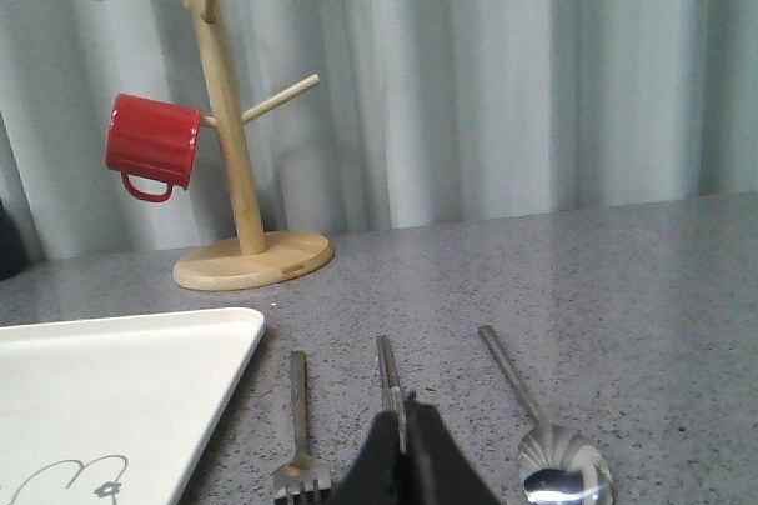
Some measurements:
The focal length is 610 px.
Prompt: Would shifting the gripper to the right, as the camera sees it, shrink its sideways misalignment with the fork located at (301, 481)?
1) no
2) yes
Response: 1

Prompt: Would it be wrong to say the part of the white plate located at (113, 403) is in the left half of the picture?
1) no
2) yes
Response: 1

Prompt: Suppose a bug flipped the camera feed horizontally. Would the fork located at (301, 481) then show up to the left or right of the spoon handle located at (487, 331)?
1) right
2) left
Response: 1

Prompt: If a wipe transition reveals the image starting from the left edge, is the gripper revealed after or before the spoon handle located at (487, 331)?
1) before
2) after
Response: 1

